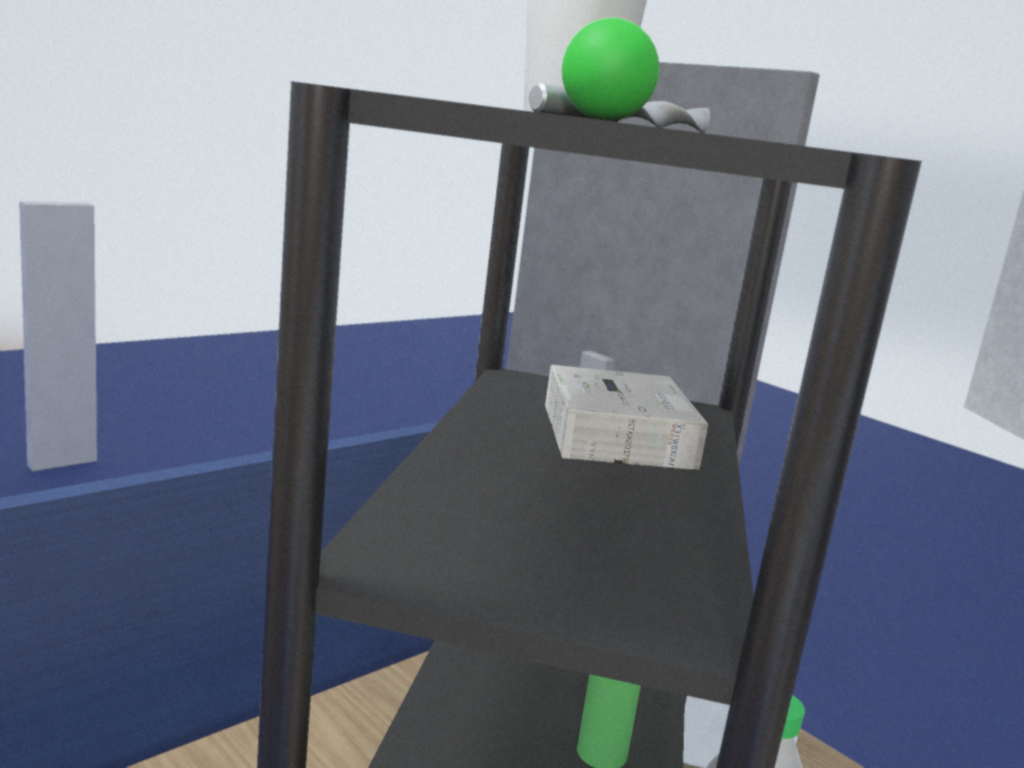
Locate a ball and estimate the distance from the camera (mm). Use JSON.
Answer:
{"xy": [610, 69], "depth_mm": 355}

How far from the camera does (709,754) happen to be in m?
0.785

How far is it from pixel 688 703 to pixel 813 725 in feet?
5.585

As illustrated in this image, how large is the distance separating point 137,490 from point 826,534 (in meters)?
0.623

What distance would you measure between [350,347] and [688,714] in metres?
4.524

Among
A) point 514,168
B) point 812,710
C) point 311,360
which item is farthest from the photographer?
point 812,710

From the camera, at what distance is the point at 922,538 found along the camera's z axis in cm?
355.7

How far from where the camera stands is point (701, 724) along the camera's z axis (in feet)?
2.692

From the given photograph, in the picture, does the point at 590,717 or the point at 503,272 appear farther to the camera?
the point at 503,272

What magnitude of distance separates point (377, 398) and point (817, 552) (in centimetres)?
417.7

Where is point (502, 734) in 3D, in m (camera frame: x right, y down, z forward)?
(-0.005, 0.196, 0.512)

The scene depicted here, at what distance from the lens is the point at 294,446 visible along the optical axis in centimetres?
29.5

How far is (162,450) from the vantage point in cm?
348.0

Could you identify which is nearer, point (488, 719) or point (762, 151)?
point (762, 151)

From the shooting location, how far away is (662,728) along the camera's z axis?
0.534 meters

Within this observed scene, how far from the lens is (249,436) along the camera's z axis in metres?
3.722

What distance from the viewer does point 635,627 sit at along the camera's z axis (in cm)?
31.9

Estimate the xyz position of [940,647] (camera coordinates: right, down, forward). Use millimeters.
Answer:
(1297, 798, 2771)
